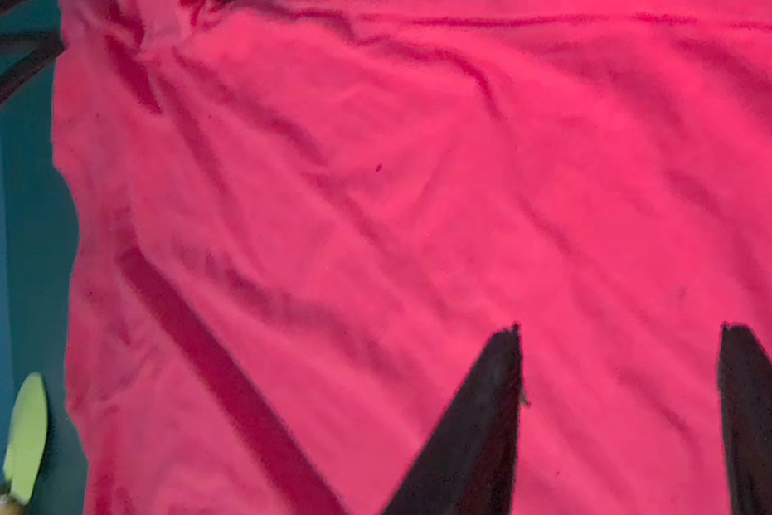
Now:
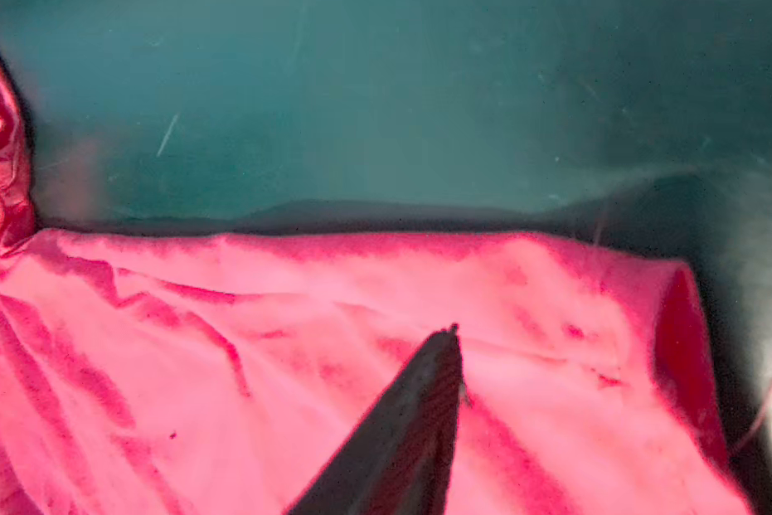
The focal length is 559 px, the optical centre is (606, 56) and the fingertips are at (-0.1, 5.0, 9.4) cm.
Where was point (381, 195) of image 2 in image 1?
out of view
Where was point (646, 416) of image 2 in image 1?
out of view
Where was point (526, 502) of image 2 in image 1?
out of view
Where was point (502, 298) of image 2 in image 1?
out of view
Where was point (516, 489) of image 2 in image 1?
out of view
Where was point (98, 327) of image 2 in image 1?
[301, 78]
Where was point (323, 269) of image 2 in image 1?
out of view
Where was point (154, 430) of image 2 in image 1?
[354, 165]
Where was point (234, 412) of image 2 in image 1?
[469, 135]
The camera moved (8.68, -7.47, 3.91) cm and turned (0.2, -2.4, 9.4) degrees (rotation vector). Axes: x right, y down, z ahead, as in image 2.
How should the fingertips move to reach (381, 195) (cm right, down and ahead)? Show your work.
Same point in image 1: out of view, so can't triangulate
Depth: about 14.3 cm
Right of the camera: about -5.8 cm
Down from the camera: about 3.3 cm
From the fingertips = (right, down, depth) - fingertips = (-5.8, 3.3, 14.3) - (-0.1, 5.0, 9.4) = (-5.7, -1.7, 4.9) cm
Would closing now pinch that exact spot? no
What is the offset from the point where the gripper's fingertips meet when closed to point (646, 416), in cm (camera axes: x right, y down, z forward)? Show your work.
Same point in image 1: out of view, so can't triangulate
Depth: about 10.2 cm
Right of the camera: about 0.7 cm
Down from the camera: about 6.2 cm
From the fingertips = (right, down, depth) - fingertips = (0.7, 6.2, 10.2) - (-0.1, 5.0, 9.4) = (0.8, 1.2, 0.8) cm
Would closing now pinch that exact spot? maybe
